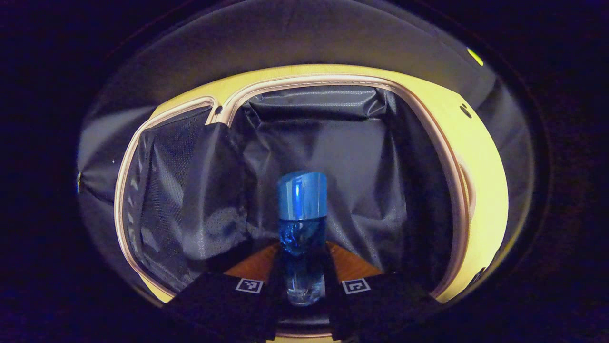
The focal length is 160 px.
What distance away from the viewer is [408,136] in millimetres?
152

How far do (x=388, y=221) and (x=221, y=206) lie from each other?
0.18m

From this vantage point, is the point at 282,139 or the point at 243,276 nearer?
the point at 243,276

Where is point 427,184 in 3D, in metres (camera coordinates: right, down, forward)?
(0.128, 0.011, 0.127)

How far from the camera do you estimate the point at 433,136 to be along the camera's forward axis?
11.4cm

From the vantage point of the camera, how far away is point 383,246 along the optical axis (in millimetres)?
147

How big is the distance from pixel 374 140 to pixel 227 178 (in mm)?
182

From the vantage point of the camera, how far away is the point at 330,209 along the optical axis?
16.5 cm

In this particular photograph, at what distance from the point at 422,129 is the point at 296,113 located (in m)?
0.16

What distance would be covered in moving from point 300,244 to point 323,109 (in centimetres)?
17.2

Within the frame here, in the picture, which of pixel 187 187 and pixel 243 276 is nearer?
pixel 243 276

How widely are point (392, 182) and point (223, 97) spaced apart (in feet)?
1.20

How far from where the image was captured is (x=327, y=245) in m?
0.13

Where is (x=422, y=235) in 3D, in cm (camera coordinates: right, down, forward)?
(12.8, 7.7, 12.2)

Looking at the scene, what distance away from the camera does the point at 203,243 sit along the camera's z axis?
0.09m

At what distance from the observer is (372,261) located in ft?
0.46

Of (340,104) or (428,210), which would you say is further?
(340,104)

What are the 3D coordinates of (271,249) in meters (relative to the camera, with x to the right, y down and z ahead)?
(-0.033, 0.077, 0.122)

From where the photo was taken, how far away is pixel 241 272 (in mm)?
76

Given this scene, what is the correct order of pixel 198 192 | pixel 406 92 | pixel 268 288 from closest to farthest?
pixel 268 288 < pixel 198 192 < pixel 406 92

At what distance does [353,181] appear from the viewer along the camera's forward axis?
176 millimetres

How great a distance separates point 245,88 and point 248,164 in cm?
10.9

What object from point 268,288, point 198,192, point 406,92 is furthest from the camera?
point 406,92
